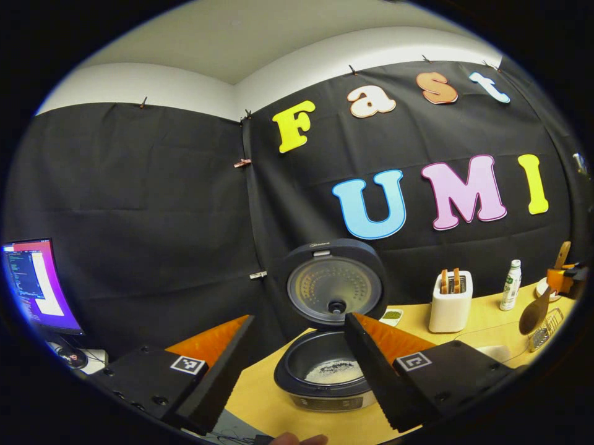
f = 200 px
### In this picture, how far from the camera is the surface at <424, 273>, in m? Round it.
0.70

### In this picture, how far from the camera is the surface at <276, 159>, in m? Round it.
1.08

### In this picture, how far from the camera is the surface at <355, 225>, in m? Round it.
0.88

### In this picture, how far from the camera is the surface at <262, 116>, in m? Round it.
1.12

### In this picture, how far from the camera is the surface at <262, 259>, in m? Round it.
1.13

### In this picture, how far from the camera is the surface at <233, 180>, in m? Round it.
1.09

